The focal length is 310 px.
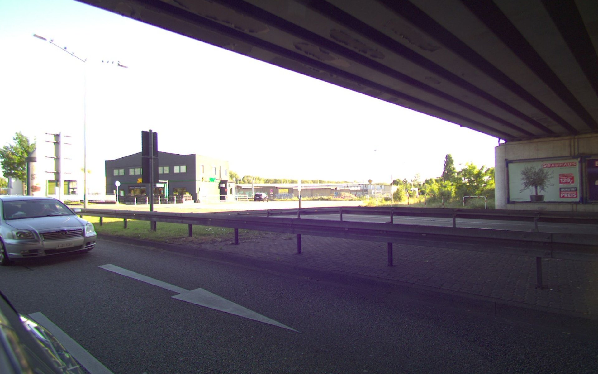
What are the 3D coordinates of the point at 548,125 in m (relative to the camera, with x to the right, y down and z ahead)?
(14.03, -3.26, 17.13)

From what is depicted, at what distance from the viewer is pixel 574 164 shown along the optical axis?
18856 mm

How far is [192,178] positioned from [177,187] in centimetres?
303

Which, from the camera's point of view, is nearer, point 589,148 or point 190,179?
point 589,148

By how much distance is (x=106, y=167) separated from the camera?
5277 centimetres

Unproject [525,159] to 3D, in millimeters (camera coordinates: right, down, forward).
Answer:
(14883, -1644, 19982)

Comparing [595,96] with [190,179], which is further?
[190,179]

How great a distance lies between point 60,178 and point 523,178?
3077cm

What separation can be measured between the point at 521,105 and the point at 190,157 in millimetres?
43105

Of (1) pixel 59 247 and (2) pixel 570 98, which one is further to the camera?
(2) pixel 570 98

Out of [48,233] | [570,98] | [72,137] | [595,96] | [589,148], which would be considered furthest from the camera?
[72,137]

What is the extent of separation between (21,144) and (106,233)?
4623 centimetres

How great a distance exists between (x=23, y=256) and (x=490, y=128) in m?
22.8

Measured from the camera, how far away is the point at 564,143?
1922 cm

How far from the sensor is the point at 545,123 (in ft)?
55.5

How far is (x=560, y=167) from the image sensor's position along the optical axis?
1929 cm

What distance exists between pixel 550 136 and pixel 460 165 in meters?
33.8

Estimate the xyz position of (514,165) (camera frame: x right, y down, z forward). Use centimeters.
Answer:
(1475, -136, 2082)

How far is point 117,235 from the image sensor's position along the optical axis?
9949mm

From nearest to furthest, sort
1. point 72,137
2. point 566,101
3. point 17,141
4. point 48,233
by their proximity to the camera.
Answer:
point 48,233 < point 566,101 < point 72,137 < point 17,141

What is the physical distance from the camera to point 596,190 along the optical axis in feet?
59.8

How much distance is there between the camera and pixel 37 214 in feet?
28.7

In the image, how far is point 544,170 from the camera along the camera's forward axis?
19773 mm
